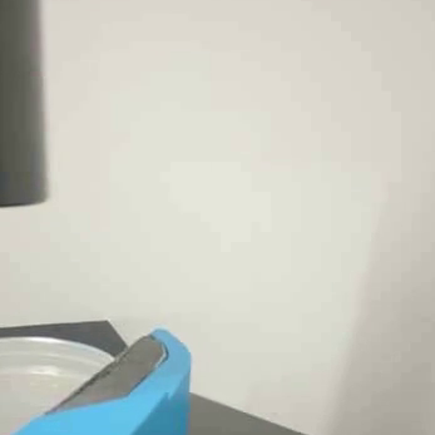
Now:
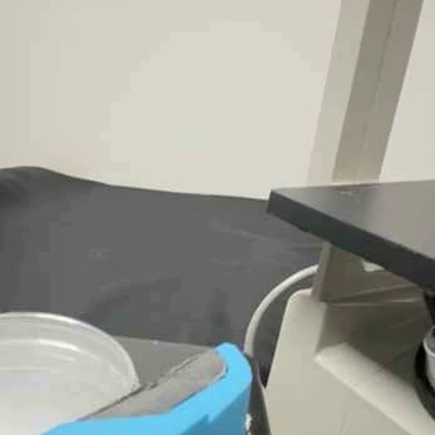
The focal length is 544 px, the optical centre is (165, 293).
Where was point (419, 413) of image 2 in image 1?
out of view
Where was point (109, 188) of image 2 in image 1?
out of view
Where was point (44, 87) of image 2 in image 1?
out of view
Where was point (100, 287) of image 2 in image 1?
out of view
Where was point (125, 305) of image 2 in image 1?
out of view
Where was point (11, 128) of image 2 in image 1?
out of view
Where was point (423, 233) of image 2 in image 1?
out of view
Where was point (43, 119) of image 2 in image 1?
out of view
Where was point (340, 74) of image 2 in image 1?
out of view
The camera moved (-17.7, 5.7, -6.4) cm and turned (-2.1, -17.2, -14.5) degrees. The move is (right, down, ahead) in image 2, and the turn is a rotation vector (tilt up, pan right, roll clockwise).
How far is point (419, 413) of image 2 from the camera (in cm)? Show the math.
Same point in image 1: out of view, so can't triangulate
Depth ≈ 23.6 cm
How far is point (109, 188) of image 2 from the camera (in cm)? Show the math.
Same point in image 1: out of view, so can't triangulate
Depth ≈ 88.8 cm
